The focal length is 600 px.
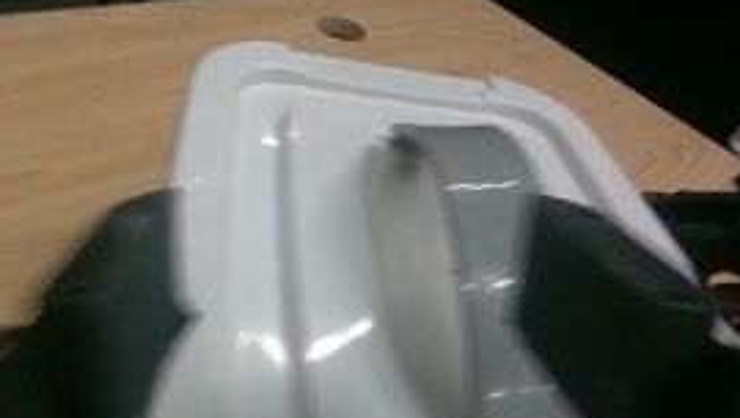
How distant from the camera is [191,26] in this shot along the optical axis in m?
0.510

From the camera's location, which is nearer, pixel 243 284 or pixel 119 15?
pixel 243 284

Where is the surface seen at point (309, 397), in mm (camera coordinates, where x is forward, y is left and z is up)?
(149, 16, -47)

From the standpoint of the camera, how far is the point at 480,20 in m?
0.683

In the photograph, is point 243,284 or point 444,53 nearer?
point 243,284

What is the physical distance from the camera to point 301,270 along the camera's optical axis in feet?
0.569

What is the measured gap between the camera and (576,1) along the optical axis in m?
1.054

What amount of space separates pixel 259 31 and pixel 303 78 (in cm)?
32.6

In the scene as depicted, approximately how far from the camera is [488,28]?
0.671 metres

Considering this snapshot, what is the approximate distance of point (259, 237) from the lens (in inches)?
7.07

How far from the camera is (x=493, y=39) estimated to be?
25.78 inches

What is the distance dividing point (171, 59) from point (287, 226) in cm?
33.3

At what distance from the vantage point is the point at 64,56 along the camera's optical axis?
42.8cm

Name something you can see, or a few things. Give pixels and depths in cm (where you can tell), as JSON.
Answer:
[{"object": "grey handle", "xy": [419, 268]}, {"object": "lid", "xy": [303, 301], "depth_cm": 16.7}]

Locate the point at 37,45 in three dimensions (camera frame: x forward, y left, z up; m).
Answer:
(0.428, 0.254, 0.126)

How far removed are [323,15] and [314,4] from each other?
2.2 cm

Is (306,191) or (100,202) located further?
(100,202)

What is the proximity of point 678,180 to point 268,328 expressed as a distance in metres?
0.475
